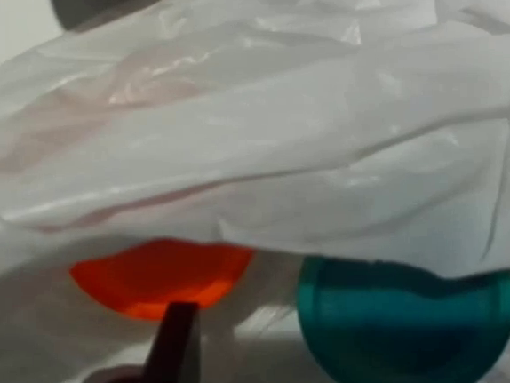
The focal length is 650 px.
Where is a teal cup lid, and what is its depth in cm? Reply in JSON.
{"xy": [407, 331], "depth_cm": 16.1}
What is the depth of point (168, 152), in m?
0.127
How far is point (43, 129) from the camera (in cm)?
14.5
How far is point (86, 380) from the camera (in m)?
0.208
